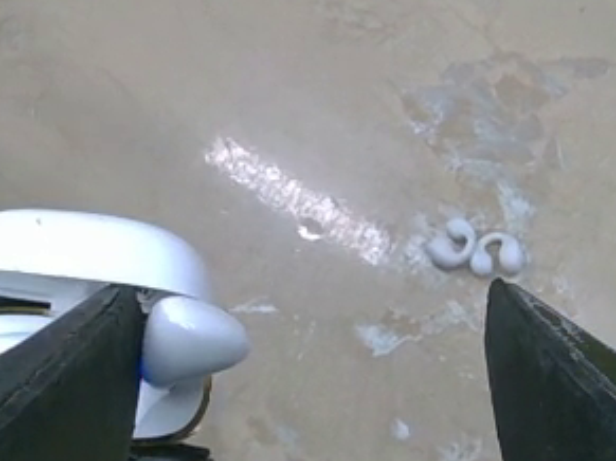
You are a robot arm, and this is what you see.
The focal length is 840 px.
which nearer the spot at (418, 252) vs the spot at (60, 111): spot at (418, 252)
depth reading for the spot at (439, 60) (inches): 19
Euclidean the spot at (98, 178)–the spot at (60, 111) (inches): 2
distance camera to the spot at (98, 178) (inches): 20
depth of the spot at (324, 417) (inches): 17
the spot at (276, 140) distance to camera (inches): 19
estimated depth of the spot at (468, 3) (inches): 19
